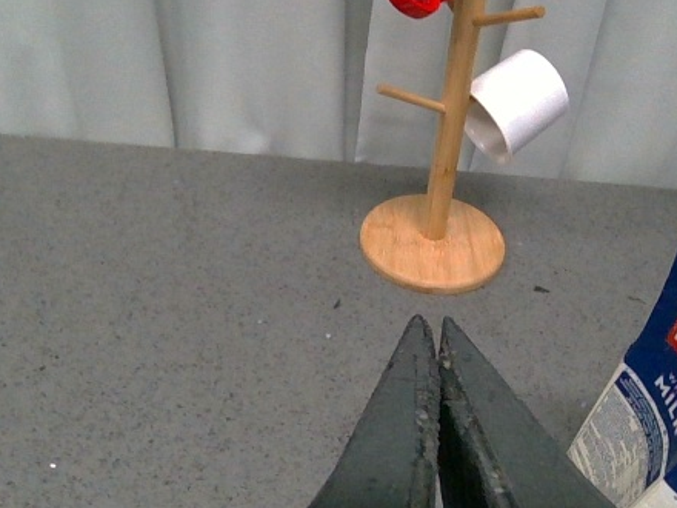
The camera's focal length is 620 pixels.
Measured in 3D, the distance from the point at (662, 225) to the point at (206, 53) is 19 inches.
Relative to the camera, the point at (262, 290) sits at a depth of 19 inches.
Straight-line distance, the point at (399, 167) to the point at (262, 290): 9 inches.
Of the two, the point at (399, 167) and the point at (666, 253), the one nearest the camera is the point at (666, 253).
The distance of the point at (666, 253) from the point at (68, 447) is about 20 inches.
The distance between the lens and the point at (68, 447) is 15 inches.
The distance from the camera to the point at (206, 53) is 24 inches.
